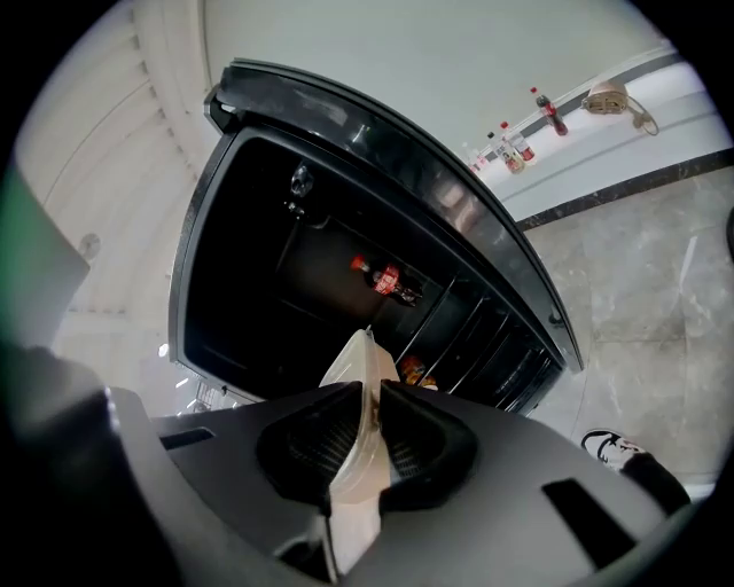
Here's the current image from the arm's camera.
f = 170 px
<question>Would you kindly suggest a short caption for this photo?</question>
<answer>Gripper reaching toward an open fridge</answer>
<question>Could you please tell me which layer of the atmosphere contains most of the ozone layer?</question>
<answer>The stratosphere</answer>
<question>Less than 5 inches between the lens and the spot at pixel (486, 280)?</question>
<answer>Nope.</answer>
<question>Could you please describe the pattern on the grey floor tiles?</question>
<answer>Marble-like, with pale veining</answer>
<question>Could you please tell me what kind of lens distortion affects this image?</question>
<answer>Fisheye distortion, with dark corners</answer>
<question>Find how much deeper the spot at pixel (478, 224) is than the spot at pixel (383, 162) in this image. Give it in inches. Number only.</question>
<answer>1.0</answer>
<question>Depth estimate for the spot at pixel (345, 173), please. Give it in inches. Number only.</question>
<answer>6.1</answer>
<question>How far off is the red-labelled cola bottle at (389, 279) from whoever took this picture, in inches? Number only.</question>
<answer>13.6</answer>
